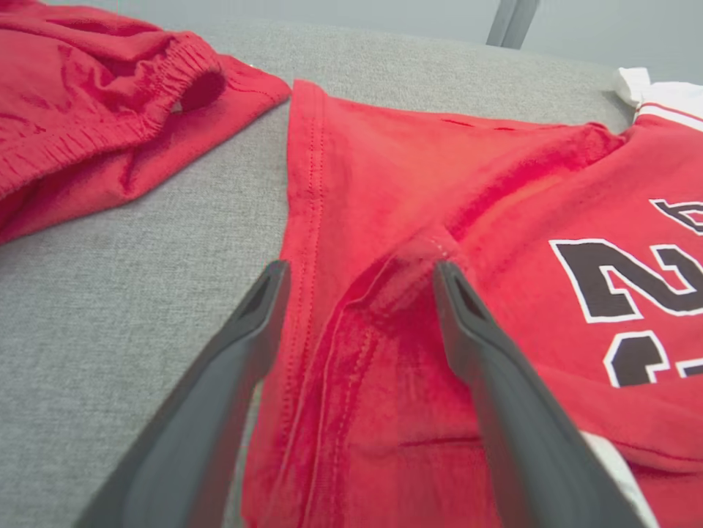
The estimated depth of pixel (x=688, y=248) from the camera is 18.3 centimeters.
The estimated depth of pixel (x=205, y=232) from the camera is 15.8 centimeters.
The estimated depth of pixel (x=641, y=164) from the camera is 20.6 centimeters.
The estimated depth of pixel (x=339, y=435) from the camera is 11.3 centimeters.
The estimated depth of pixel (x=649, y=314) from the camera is 15.7 centimeters.
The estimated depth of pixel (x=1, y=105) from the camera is 13.2 centimeters.
